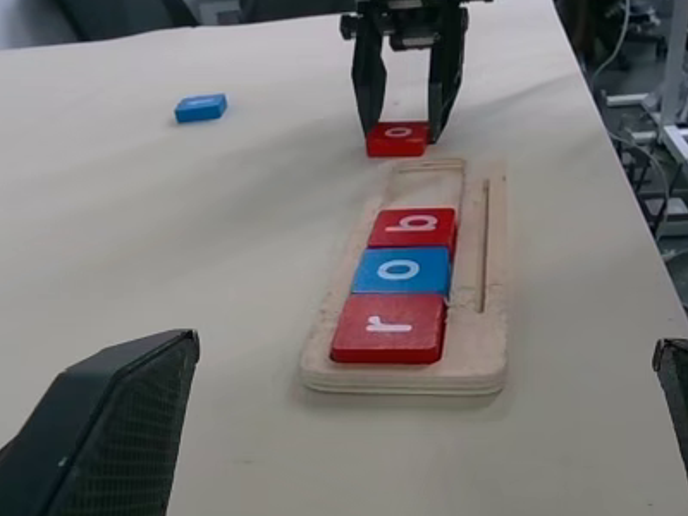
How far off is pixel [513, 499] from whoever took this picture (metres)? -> 0.151 m
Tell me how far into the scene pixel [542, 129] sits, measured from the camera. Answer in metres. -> 0.360 m
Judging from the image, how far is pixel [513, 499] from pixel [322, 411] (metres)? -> 0.063 m
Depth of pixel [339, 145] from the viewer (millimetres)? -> 381 mm
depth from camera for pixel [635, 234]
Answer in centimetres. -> 25.5 cm
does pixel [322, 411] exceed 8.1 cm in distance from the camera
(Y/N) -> Y
